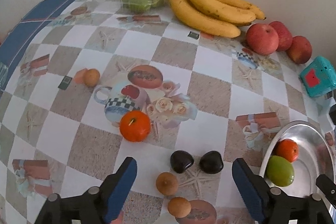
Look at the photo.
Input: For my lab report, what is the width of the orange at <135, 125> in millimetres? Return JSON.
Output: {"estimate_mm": 36}
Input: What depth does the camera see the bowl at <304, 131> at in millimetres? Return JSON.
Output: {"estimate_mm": 218}
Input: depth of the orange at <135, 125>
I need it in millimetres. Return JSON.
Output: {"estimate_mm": 165}
